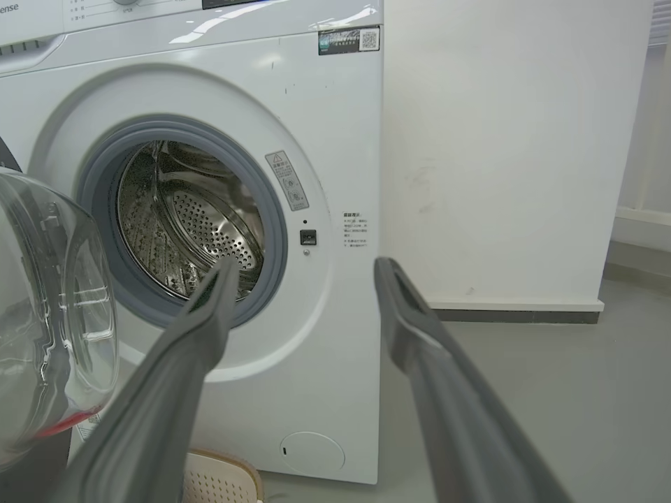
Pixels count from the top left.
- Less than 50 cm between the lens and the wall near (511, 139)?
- nope
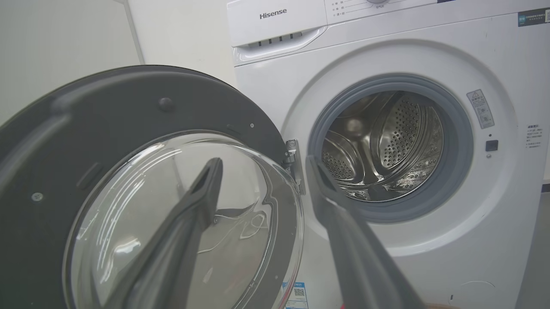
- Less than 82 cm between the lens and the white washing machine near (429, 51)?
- yep
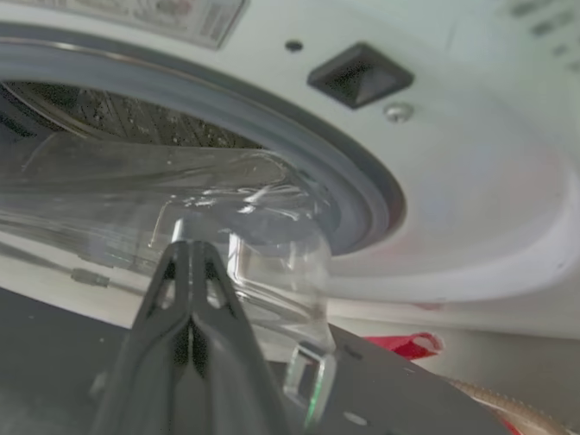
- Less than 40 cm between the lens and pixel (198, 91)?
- yep
